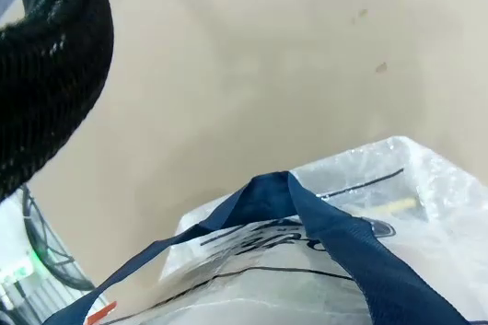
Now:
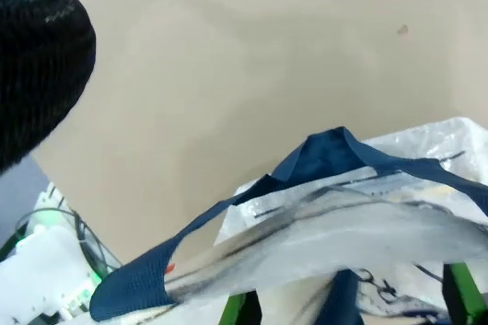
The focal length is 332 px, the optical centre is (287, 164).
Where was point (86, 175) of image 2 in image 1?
[83, 154]
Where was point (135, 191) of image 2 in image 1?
[131, 175]
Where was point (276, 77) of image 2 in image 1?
[287, 78]
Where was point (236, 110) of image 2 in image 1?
[243, 107]
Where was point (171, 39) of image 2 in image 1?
[186, 27]
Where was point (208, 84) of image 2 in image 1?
[218, 77]
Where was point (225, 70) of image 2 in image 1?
[237, 65]
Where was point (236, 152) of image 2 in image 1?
[238, 148]
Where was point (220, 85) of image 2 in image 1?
[230, 79]
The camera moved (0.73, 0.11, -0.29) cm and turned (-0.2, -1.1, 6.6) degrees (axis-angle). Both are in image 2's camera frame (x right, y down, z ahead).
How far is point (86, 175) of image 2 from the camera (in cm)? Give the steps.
In image 1: (83, 154)
Lens distortion: too large to triangulate
Estimated depth ~ 32.9 cm
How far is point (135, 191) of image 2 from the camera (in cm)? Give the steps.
In image 1: (131, 175)
Lens distortion: too large to triangulate
Estimated depth ~ 33.7 cm
